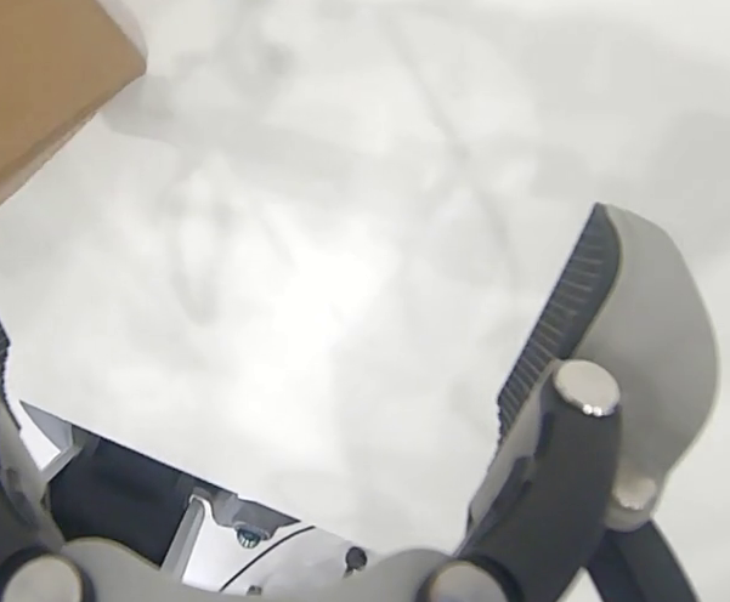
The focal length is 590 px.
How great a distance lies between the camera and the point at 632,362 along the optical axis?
86mm

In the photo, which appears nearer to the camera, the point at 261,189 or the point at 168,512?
the point at 261,189

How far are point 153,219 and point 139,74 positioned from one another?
0.050 meters

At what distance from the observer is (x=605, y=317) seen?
0.089m

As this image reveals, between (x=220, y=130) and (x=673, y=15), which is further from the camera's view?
(x=220, y=130)

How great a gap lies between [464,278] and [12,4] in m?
0.132

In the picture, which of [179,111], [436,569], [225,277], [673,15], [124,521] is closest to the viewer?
[436,569]

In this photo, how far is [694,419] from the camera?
86 millimetres

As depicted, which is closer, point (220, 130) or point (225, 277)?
point (220, 130)

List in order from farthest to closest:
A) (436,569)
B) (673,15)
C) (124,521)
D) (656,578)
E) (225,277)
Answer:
1. (124,521)
2. (225,277)
3. (673,15)
4. (656,578)
5. (436,569)

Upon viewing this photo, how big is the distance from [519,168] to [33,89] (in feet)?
0.363

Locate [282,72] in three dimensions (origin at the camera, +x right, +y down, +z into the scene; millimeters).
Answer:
(-17, -55, 134)

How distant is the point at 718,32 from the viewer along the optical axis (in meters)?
0.118

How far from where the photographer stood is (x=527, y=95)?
0.131m

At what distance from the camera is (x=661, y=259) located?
0.094 metres

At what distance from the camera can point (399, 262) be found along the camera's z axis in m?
0.169

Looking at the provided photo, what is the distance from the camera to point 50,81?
10.7cm

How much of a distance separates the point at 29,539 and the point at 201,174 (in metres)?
0.113

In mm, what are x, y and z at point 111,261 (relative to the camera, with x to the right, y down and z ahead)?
(-83, -13, 189)

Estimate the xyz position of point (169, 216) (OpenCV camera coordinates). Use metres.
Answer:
(-0.056, -0.025, 0.171)

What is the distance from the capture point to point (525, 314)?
17.5 cm

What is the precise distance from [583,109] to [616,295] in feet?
0.197

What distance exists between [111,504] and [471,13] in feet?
2.470
